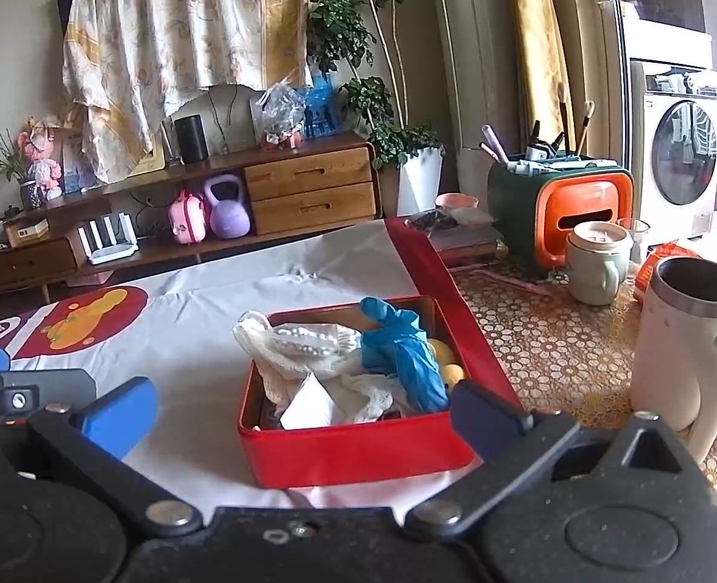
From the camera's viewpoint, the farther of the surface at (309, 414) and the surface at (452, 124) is the surface at (452, 124).
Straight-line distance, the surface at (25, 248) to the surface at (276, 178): 3.9 feet.
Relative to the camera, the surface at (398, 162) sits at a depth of 5.6 feet.
